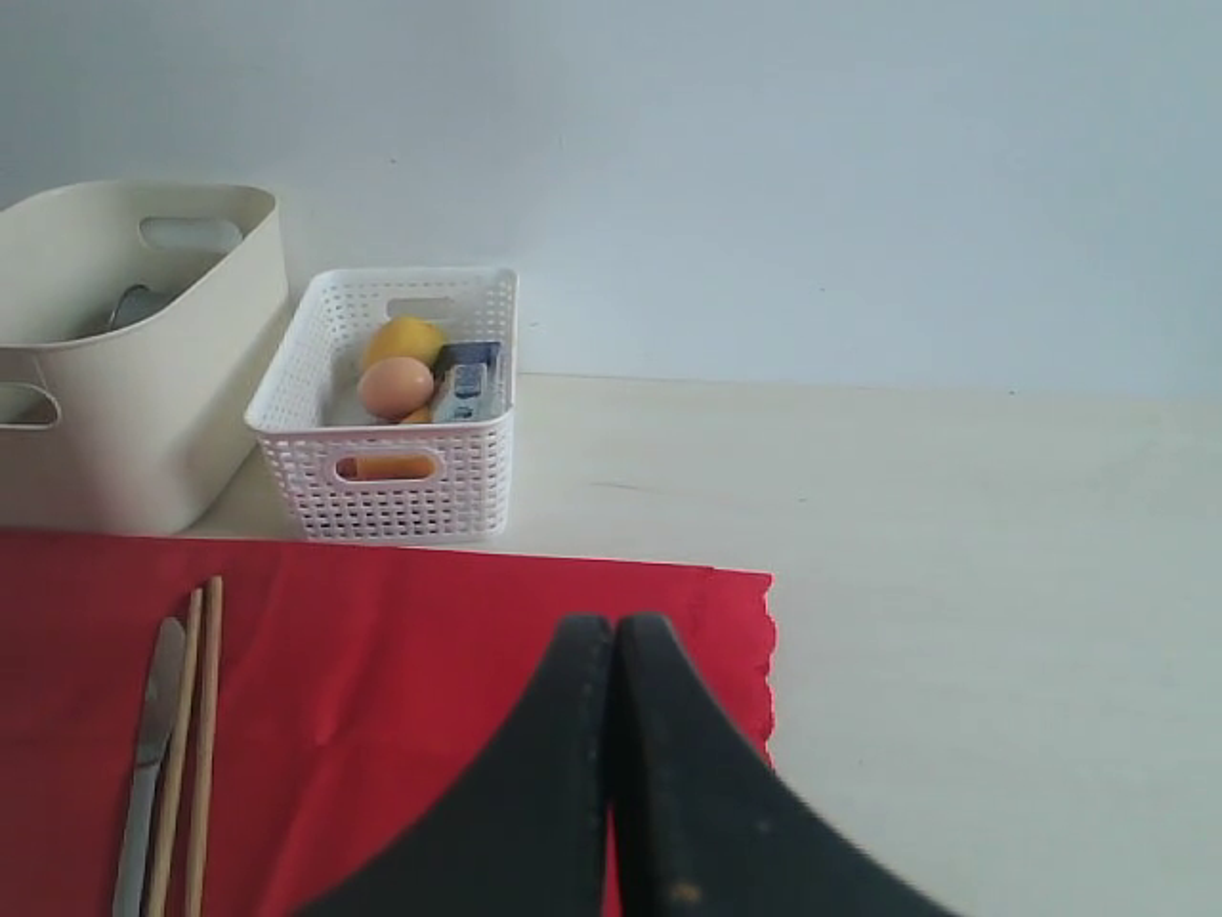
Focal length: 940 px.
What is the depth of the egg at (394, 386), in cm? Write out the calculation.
Real span ≈ 5.1 cm
Edge pixels: (363, 406), (428, 366)
Span in pixels = √((428 − 363)² + (406 − 366)²) = 76 px
Distance = focal length × real span ÷ span in pixels = 940 × 5.1 ÷ 76 = 63.1 cm
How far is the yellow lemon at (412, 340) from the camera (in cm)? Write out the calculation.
Real span ≈ 5.2 cm
Edge pixels: (370, 343), (444, 339)
Span in pixels = √((444 − 370)² + (343 − 339)²) = 74 px
Distance = focal length × real span ÷ span in pixels = 940 × 5.2 ÷ 74 = 66.1 cm
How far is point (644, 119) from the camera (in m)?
0.618
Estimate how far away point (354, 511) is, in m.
0.548
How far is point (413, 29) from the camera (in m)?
0.603
